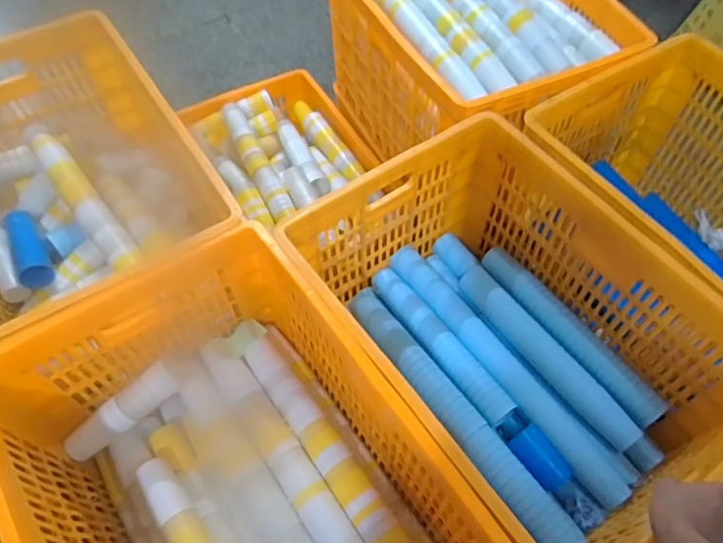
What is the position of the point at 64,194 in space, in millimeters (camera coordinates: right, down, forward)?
(-568, -143, 1067)

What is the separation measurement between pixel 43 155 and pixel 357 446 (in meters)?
0.861

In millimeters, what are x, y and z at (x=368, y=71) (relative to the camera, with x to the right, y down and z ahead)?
(18, -462, 1299)

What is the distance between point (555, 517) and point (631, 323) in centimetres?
35.9

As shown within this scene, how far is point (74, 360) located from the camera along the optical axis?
82.8 centimetres

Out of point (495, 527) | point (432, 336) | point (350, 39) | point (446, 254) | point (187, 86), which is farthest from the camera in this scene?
point (187, 86)

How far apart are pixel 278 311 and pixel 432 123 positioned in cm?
49.0

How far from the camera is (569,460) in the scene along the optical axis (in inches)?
34.95

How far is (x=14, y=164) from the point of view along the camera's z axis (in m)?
1.183

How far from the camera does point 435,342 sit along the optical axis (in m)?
0.975

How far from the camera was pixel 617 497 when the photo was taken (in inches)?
33.75

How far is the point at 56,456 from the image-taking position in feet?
2.687

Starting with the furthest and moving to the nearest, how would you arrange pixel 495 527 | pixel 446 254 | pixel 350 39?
pixel 350 39, pixel 446 254, pixel 495 527

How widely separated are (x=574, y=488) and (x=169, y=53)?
6.910ft

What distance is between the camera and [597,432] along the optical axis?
922 mm

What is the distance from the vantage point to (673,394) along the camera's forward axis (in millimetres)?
940

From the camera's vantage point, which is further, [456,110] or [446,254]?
[446,254]

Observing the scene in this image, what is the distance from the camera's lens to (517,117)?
3.463 ft

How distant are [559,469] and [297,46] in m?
1.938

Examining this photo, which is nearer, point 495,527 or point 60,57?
point 495,527

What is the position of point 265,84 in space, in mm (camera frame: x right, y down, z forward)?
(-274, -535, 1615)

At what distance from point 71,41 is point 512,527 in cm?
119.9

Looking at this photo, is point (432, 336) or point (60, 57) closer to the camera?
point (432, 336)
